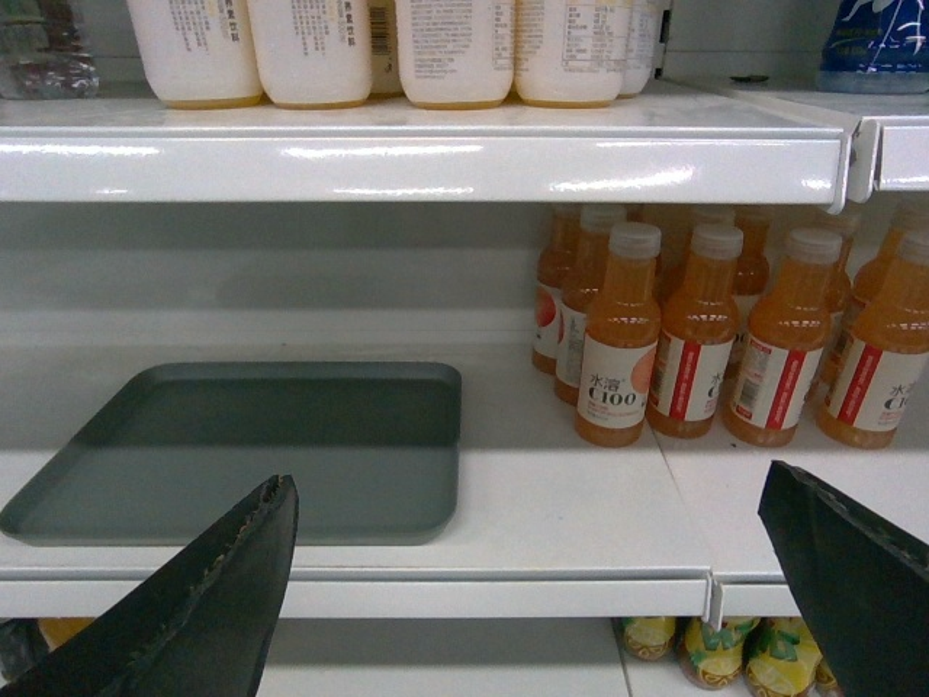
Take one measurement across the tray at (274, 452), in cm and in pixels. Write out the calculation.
Actual span ≈ 35.7 cm
Edges: (55, 454), (456, 452)
Span in the image = sqrt((456 - 55)^2 + (454 - 452)^2) = 401 px
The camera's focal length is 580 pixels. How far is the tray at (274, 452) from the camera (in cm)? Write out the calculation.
Depth = focal length * actual span / span in the image = 580 * 35.7 / 401 = 51.6 cm
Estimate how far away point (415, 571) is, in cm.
40.9
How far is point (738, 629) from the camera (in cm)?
56.9
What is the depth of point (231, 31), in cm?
31.1
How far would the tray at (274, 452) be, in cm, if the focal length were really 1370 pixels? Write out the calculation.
Depth = focal length * actual span / span in the image = 1370 * 35.7 / 401 = 122.0 cm
